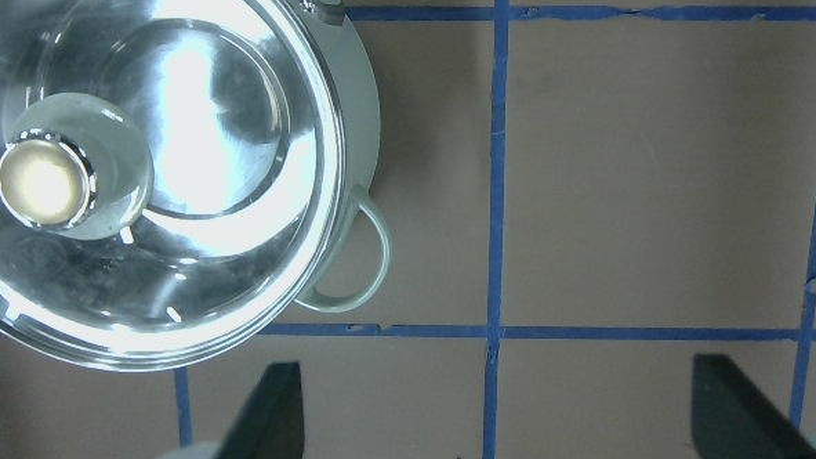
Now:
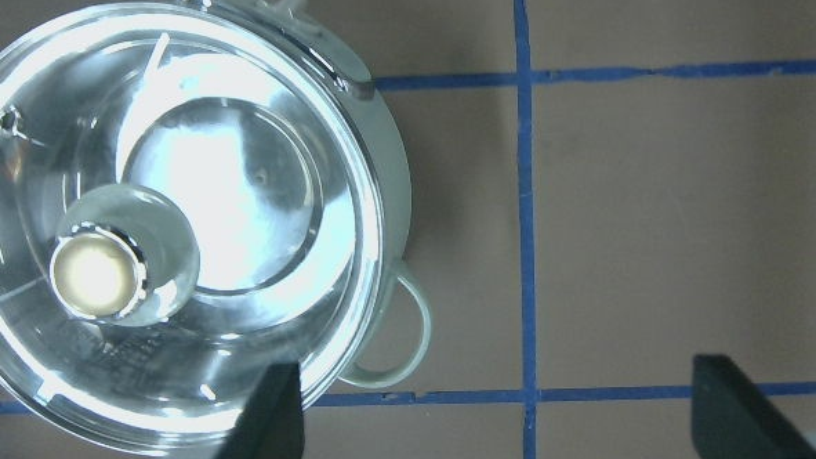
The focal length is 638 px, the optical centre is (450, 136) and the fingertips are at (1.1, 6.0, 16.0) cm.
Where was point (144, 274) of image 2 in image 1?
[93, 185]
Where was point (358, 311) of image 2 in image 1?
[316, 236]
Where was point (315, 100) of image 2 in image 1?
[277, 20]
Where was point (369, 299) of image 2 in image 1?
[327, 224]
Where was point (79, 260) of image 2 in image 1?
[26, 167]
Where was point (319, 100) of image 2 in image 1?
[282, 20]
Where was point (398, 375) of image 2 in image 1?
[356, 300]
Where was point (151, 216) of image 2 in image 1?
[105, 129]
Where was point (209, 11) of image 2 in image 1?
out of view
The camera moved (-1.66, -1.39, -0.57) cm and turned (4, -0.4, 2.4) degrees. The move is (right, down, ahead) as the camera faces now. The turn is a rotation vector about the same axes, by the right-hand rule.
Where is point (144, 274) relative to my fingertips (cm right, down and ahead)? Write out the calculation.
Same point in image 1: (93, 185)
Lens distortion: small
Without the rotation = (93, 185) rotated by (-4, 0.4, -2.4) degrees = (99, 245)
Disparity in x = 99 - 144 = -45 px
Pixels from centre = 99 - 450 = -351 px
Depth = (focal length * move right - pixels from centre * move ahead) / disparity = (638 * (-1.66) - (-351) * (-0.57)) / (-45) = (-1059.08 - 200.07) / (-45) = -1259.15 / (-45) = 28.0 cm
Right of the camera = (x - centre x) * depth / focal length = (144 - 450) * 28.0 / 638 = -13.4 cm
Down from the camera = (y - centre y) * depth / focal length = (274 - 136) * 28.0 / 638 = 6.1 cm
Offset = (right, down, depth) - fingertips = (-13.4, 6.1, 28.0) - (1.1, 6.0, 16.0) = (-14.5, 0.1, 12.0) cm
Would closing now pinch that exact spot? no
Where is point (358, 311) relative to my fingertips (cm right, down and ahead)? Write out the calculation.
Same point in image 1: (316, 236)
Lens distortion: small
Without the rotation = (316, 236) rotated by (-4, 0.4, -2.4) degrees = (324, 288)
Disparity in x = 324 - 358 = -34 px
Pixels from centre = 324 - 450 = -126 px
Depth = (focal length * move right - pixels from centre * move ahead) / disparity = (638 * (-1.66) - (-126) * (-0.57)) / (-34) = (-1059.08 - 71.82) / (-34) = -1130.9 / (-34) = 33.3 cm
Right of the camera = (x - centre x) * depth / focal length = (358 - 450) * 33.3 / 638 = -4.8 cm
Down from the camera = (y - centre y) * depth / focal length = (311 - 136) * 33.3 / 638 = 9.1 cm
Offset = (right, down, depth) - fingertips = (-4.8, 9.1, 33.3) - (1.1, 6.0, 16.0) = (-5.9, 3.1, 17.3) cm
Would closing now pinch that exact spot? no
